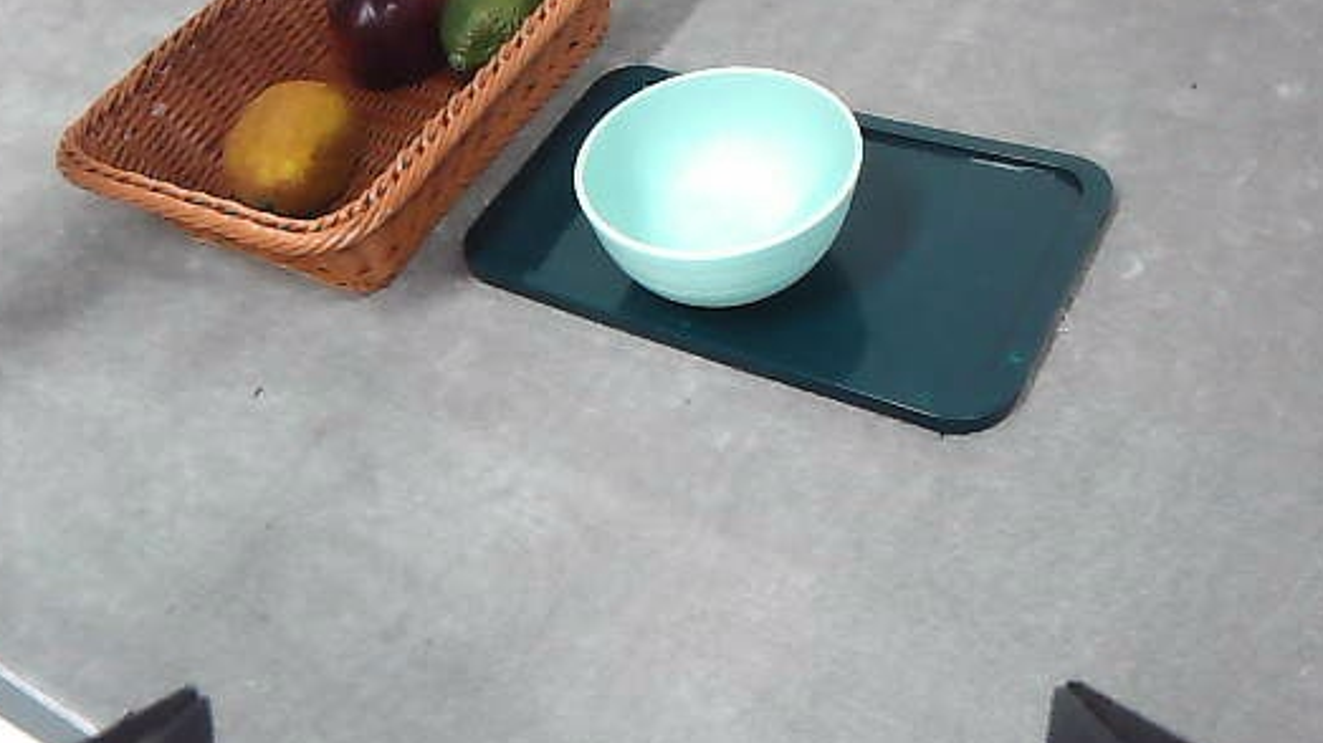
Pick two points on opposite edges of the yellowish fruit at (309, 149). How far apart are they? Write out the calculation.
True size ≈ 6.2 cm
Edges: (223, 149), (357, 149)
Size in pixels = 357 - 223 = 134 px
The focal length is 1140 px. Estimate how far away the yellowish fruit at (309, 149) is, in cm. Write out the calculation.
Depth = focal length * true size / size in pixels = 1140 * 6.2 / 134 = 52.7 cm
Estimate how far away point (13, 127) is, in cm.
66.9
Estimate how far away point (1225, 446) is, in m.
0.424
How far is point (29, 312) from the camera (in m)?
0.570
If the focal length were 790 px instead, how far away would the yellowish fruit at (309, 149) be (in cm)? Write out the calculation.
Depth = focal length * true size / size in pixels = 790 * 6.2 / 134 = 36.6 cm
